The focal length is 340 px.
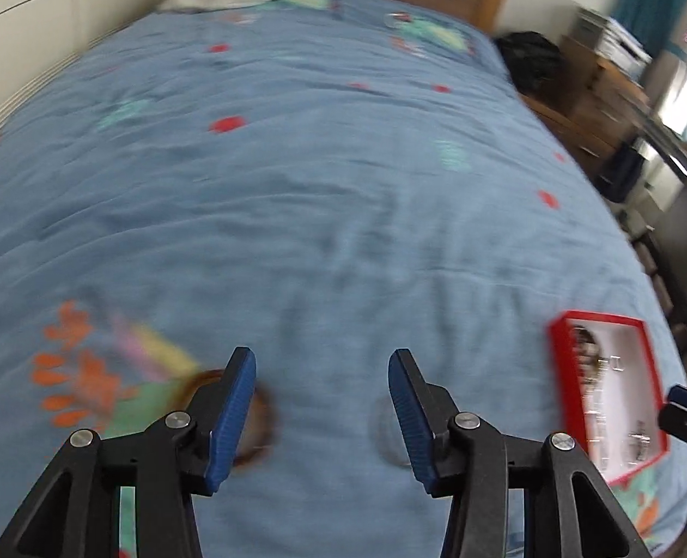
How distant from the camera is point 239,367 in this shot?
9.7 centimetres

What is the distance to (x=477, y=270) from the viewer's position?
1.169 feet

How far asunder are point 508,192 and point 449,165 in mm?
110

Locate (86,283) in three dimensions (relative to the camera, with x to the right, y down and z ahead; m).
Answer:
(-0.232, 0.006, 0.239)

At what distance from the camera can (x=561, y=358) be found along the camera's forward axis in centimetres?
30.6

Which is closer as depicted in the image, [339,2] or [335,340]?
[335,340]

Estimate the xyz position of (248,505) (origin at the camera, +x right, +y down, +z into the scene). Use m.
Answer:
(-0.063, 0.159, 0.188)

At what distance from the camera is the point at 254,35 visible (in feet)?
2.254

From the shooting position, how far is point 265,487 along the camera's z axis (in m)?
0.200

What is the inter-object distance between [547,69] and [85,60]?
1.869m

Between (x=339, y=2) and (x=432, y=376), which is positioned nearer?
(x=432, y=376)

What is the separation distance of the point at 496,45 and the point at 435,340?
1752 mm

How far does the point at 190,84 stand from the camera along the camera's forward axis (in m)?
0.465

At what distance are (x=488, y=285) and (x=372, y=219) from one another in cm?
14.8

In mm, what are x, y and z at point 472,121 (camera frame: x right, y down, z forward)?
(281, -333, 623)

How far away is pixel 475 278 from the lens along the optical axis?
347 millimetres

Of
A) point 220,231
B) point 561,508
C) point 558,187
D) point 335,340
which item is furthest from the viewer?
point 558,187

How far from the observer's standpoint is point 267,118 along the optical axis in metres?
0.435

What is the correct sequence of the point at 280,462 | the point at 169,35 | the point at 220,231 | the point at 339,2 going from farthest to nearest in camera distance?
the point at 339,2 > the point at 169,35 > the point at 220,231 > the point at 280,462

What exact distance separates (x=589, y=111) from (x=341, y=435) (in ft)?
6.364

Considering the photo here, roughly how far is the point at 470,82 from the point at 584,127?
108.5 cm

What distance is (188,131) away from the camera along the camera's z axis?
384mm

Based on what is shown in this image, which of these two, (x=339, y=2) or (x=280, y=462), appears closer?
(x=280, y=462)
